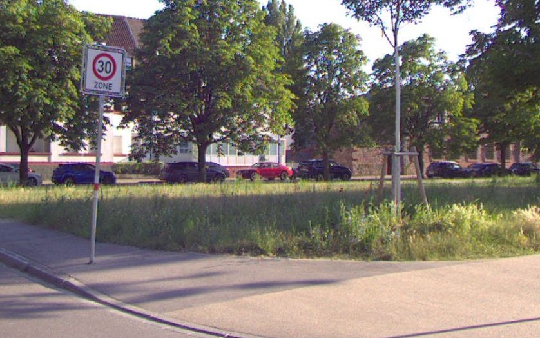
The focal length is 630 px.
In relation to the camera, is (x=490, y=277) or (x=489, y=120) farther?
(x=489, y=120)

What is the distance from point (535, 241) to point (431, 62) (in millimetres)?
39522

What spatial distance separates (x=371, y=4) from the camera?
1247cm

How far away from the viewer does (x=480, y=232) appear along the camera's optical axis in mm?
11382

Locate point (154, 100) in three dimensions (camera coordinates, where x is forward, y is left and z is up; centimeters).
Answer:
(3443, 637, 360)

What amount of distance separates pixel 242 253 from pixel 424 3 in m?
6.55

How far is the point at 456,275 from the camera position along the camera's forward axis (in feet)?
26.6

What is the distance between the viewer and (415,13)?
11943 millimetres

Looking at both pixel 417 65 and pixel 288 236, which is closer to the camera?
pixel 288 236

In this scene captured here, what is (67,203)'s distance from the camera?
12.8 meters

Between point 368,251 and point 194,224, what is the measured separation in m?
2.82

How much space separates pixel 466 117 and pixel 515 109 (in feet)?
22.2

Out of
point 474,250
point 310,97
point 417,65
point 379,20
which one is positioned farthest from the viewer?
point 417,65

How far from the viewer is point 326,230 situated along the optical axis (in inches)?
413

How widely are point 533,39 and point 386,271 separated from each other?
39.3 ft

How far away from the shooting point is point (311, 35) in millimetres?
44076

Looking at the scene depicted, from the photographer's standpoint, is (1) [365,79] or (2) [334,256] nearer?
(2) [334,256]

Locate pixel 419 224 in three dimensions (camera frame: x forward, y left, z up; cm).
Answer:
(1078, -237, -86)

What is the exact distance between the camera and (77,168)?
1457 inches

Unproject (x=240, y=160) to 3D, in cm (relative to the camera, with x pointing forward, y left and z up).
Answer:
(5649, 275, 72)

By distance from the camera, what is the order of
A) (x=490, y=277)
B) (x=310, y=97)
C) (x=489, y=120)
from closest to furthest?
(x=490, y=277) < (x=310, y=97) < (x=489, y=120)

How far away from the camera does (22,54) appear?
28.1 metres

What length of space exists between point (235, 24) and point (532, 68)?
872 inches
